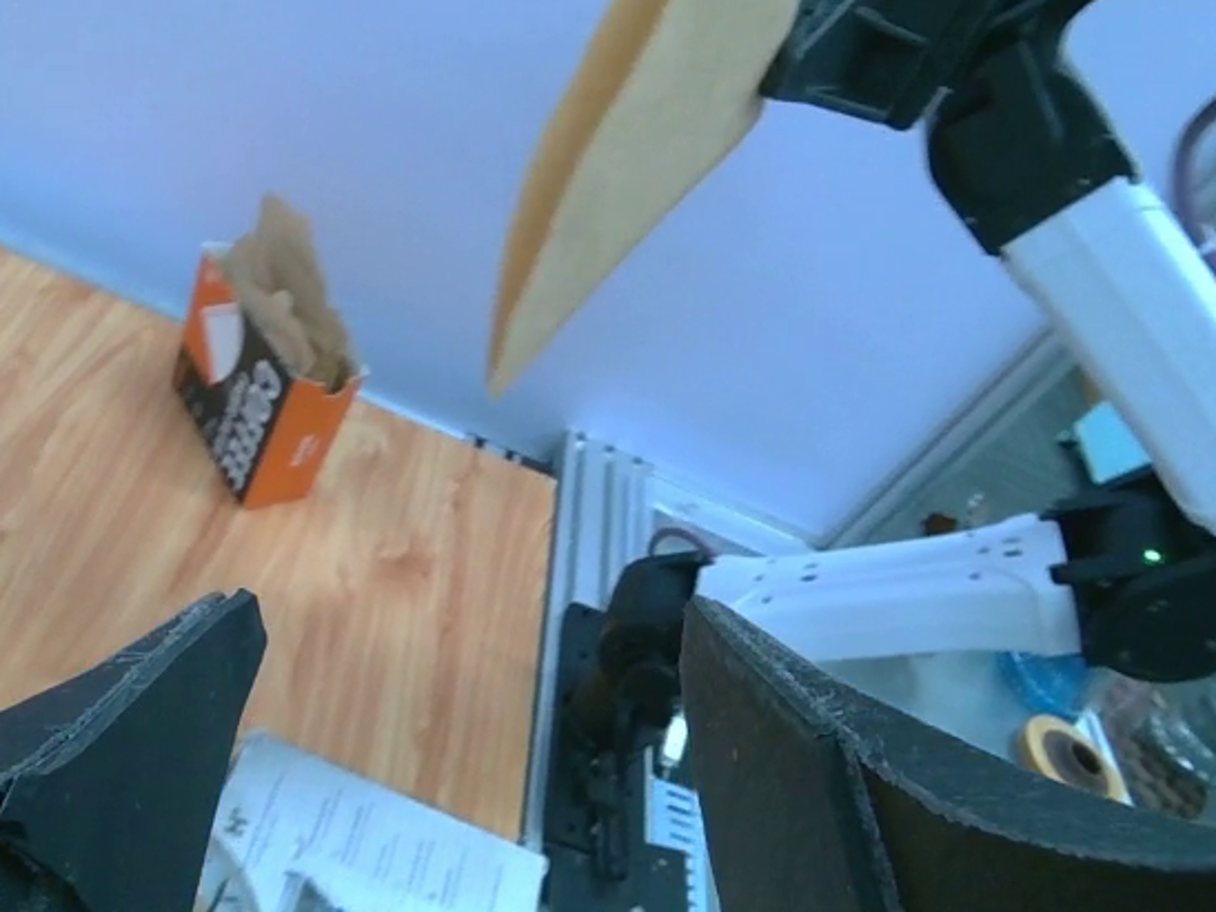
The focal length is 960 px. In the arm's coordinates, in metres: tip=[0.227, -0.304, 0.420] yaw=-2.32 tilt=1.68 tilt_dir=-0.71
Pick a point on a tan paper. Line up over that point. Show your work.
Tan paper: at (662, 105)
Where the gripper would land: below the image
Offset right in the image ~ 0.026 m
Offset up in the image ~ 0.106 m
Image right, in the arm's axes = (cos(yaw), sin(yaw)) = (cos(-2.32), sin(-2.32)) = (-0.681, -0.732)
Image up, in the arm's axes = (-sin(yaw), cos(yaw)) = (0.732, -0.681)
Move = offset right * image right + offset up * image up = 0.026 * (-0.681, -0.732) + 0.106 * (0.732, -0.681) = (0.060, -0.091) m
New position = tip + move = (0.227, -0.304) + (0.060, -0.091) = (0.287, -0.395) m
Length of the move = sqrt(0.060**2 + (-0.091)**2) = 0.109 m
Already lined up (within 0.02 m)? 0.109 >= 0.02, so no
